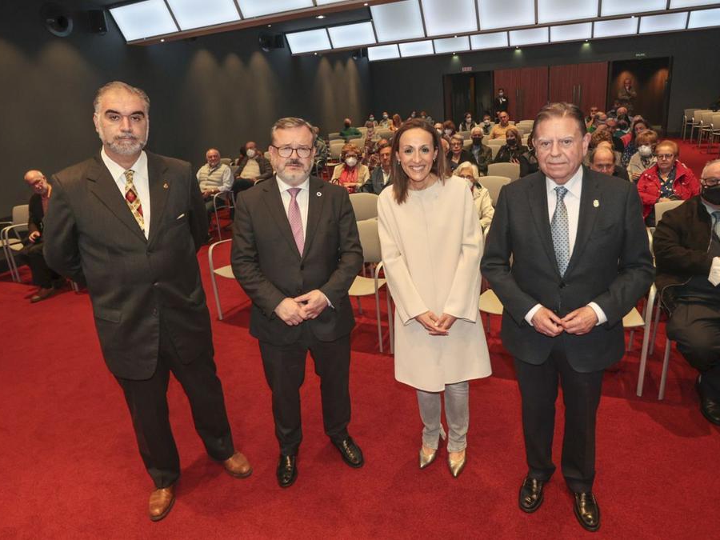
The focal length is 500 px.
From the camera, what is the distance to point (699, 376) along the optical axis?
3.21 meters

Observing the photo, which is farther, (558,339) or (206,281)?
(206,281)

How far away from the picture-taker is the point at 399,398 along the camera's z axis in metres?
3.44

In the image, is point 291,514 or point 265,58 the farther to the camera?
point 265,58

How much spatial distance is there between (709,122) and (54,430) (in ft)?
50.3

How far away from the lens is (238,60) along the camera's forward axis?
12.9m

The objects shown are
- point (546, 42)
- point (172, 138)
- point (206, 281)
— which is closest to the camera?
point (206, 281)

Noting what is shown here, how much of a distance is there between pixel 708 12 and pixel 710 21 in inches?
10.0

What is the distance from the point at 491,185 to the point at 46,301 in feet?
17.6

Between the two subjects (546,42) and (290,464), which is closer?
(290,464)

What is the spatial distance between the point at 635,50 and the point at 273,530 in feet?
63.7

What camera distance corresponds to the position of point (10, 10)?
752cm

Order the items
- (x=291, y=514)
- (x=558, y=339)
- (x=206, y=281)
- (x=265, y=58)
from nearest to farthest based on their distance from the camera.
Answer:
(x=558, y=339)
(x=291, y=514)
(x=206, y=281)
(x=265, y=58)

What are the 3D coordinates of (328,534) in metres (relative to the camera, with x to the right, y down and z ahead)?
(-0.15, 1.25, 2.37)

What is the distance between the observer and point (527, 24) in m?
11.1

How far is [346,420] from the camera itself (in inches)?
109

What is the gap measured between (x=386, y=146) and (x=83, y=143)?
5.66 metres

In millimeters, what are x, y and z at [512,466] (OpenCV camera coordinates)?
(827, 1065, 2676)

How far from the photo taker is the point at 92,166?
83.4 inches

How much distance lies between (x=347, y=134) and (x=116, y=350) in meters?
13.0

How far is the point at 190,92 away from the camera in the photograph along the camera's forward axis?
37.3ft

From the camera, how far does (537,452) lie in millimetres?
2310

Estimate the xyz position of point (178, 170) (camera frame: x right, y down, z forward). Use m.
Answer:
(-0.81, -0.45, 2.29)
